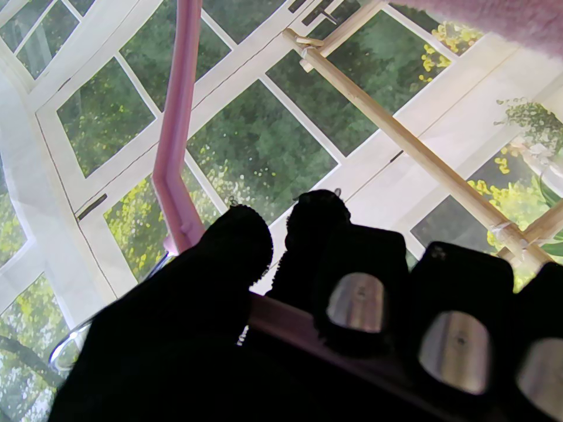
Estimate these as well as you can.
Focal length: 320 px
dist the point at 66,29 to the point at 39,298 in cm? -> 55.1
dist the point at 13,88 to the point at 142,51 in cm? -> 31.6
dist the point at 75,72 to the point at 0,357 in cm? -> 53.5
So which is further, the point at 0,357 or the point at 66,29? -> point at 66,29
depth from camera for the point at 142,51
(Unit: cm) -> 63.8
Find which of the point at 39,298 and the point at 13,88 lies farther from the camera. -> point at 13,88
depth from camera for the point at 126,119
(Unit: cm) -> 61.9
